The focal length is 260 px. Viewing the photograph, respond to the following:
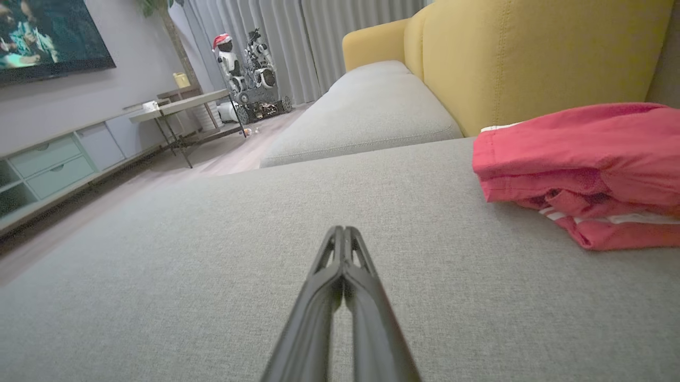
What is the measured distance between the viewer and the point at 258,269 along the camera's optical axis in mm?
254

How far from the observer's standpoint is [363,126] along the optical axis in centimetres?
70.0

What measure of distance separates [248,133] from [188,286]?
2650mm

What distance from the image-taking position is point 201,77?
3451mm

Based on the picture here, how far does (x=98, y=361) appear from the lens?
0.713 feet

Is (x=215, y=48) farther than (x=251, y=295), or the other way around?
(x=215, y=48)

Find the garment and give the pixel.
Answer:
(579, 169)

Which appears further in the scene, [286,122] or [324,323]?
[286,122]

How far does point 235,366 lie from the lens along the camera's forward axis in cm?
18.8

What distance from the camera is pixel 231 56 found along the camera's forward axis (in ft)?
10.811

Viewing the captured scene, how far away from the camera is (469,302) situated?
0.184 meters

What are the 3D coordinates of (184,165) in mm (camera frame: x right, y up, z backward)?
(-1301, 388, -2161)

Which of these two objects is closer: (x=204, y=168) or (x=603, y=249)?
(x=603, y=249)

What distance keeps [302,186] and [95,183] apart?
2.787 metres

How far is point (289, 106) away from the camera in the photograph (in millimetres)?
3349

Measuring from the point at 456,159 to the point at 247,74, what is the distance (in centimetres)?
368.8

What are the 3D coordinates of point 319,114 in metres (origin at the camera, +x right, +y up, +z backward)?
(-0.075, 0.339, -0.904)

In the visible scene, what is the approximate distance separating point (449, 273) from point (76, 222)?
7.271 ft
